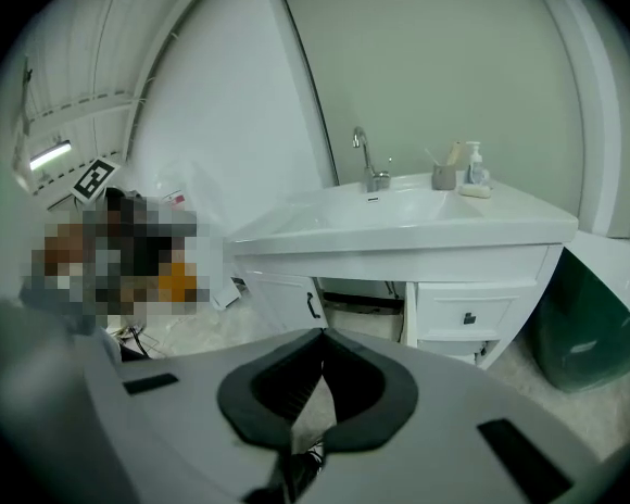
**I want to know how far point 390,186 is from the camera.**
Roughly 63.4 cm

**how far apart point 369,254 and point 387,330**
Roughly 53.8 cm

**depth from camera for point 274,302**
Roughly 66.0 cm

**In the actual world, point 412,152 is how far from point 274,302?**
Roughly 94.0 cm

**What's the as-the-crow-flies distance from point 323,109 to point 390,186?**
Roughly 56.8 cm

